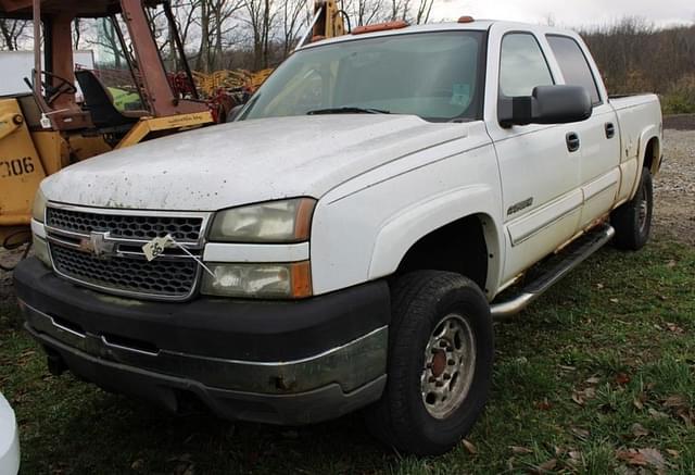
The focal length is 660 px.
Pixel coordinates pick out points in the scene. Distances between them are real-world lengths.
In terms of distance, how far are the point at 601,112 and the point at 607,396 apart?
2218 mm

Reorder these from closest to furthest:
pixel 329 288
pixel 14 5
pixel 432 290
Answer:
pixel 329 288, pixel 432 290, pixel 14 5

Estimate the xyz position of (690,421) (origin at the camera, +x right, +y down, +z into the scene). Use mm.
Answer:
(1610, 862, 3088)

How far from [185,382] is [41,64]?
4725mm

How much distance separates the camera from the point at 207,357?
2262 mm

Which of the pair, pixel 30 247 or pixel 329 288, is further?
pixel 30 247

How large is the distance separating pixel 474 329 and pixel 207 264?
133cm

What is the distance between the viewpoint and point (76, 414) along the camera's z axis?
348 cm

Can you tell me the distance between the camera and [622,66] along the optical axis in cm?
3030

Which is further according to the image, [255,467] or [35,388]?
[35,388]

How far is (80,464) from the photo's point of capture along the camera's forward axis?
3.00 m

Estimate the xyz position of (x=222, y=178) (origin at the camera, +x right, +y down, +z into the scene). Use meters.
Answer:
(-0.45, -0.21, 2.36)

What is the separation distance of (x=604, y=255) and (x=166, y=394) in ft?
15.3

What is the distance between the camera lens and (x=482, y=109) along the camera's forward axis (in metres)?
3.32

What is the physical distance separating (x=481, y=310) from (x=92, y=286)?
167 cm

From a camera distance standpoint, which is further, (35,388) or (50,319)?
(35,388)

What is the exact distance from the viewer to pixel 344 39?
4309 millimetres

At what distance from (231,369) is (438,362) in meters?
1.00

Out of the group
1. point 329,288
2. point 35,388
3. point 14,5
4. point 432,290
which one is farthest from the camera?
point 14,5

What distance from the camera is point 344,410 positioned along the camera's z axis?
238 cm

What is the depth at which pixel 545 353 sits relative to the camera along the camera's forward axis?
3.96 meters

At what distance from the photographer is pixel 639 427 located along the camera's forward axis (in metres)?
3.06

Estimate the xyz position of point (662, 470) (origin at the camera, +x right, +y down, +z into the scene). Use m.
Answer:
(1.32, 0.97, 2.75)
